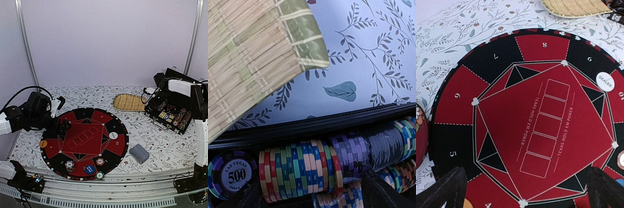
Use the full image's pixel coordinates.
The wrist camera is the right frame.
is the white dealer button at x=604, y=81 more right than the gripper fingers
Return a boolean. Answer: True
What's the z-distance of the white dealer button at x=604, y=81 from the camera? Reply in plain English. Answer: The depth is 29.4 centimeters.
